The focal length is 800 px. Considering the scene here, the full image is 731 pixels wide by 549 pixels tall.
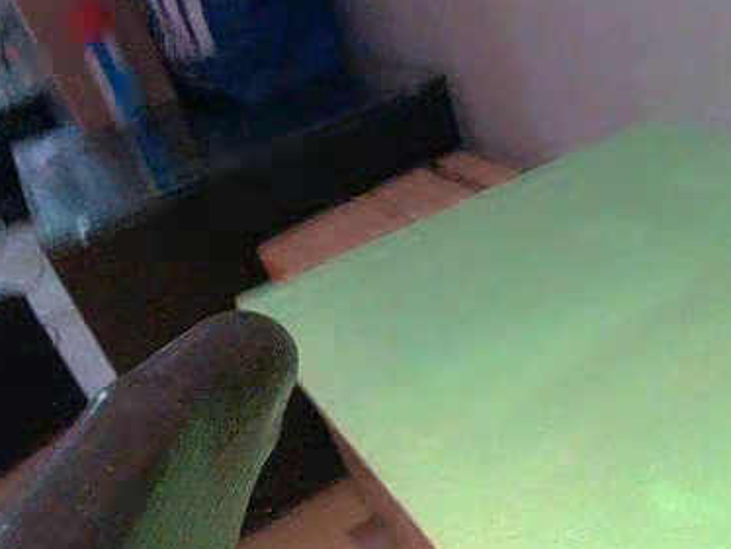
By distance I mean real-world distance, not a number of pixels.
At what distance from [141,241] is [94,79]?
383 millimetres

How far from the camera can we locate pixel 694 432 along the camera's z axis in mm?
402

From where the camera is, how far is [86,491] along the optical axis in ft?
0.221

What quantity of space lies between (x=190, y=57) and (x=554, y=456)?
34.78 inches

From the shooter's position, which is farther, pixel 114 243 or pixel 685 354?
pixel 114 243

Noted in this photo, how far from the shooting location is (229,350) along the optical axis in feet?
0.300

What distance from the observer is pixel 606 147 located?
0.727m

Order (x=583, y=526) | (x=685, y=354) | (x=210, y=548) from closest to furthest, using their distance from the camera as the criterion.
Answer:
(x=210, y=548), (x=583, y=526), (x=685, y=354)

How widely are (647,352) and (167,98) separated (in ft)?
3.070

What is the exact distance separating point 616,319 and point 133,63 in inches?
35.46

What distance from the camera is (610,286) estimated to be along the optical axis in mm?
534

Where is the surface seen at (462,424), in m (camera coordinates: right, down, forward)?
(0.056, 0.089, 0.462)

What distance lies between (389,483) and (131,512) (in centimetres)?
38.6

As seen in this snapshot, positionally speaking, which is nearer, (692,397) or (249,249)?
(692,397)

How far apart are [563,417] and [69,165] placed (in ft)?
2.806

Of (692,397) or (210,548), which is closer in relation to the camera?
(210,548)

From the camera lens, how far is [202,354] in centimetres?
8.9

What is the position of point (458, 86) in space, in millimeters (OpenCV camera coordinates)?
(118, -237, 1016)

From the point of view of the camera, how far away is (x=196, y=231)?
36.97 inches

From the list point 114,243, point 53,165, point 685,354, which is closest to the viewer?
point 685,354

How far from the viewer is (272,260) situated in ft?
3.086

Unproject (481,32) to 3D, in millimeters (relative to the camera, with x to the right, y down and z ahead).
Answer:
(133, -276, 912)

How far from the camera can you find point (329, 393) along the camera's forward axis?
0.523m
